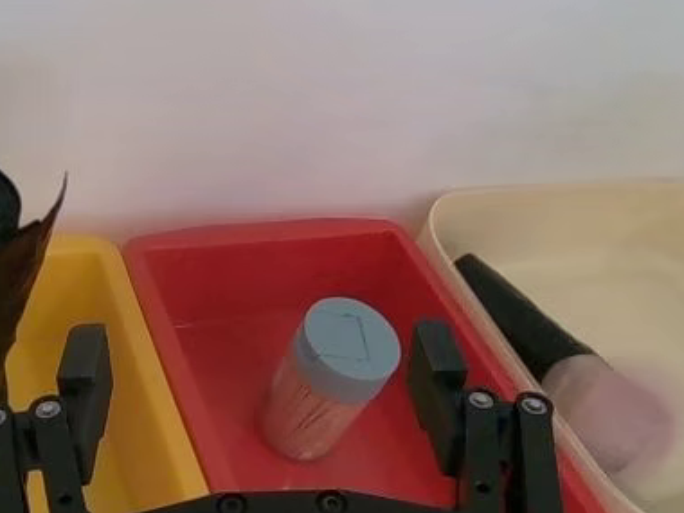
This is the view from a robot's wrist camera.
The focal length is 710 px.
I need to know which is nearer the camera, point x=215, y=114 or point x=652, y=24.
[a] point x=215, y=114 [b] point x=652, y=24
a
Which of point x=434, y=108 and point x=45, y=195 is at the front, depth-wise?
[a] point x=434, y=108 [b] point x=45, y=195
b
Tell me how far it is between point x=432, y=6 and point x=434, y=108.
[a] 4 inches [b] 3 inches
b
